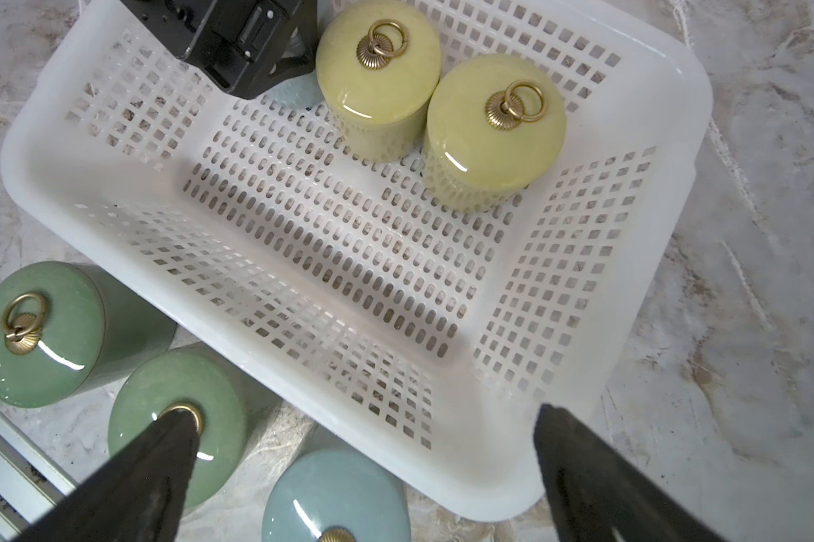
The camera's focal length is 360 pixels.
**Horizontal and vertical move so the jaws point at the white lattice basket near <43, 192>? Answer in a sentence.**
The horizontal and vertical correction to target the white lattice basket near <43, 192> is 186 mm left and 10 mm up.

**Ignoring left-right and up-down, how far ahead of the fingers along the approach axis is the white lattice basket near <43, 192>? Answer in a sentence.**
The fingertips would draw even with the white lattice basket near <43, 192> after a forward move of 127 mm.

